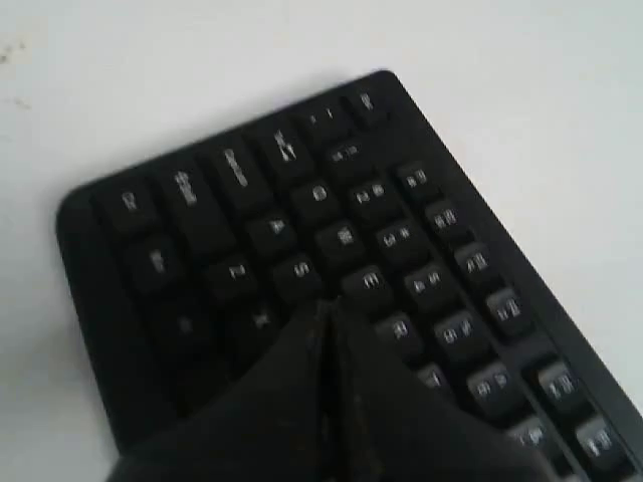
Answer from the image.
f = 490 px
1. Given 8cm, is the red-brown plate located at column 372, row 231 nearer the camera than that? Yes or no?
not visible
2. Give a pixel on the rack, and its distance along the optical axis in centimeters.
no rack in this image
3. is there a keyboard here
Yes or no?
yes
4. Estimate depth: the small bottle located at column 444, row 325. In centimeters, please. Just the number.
not in view
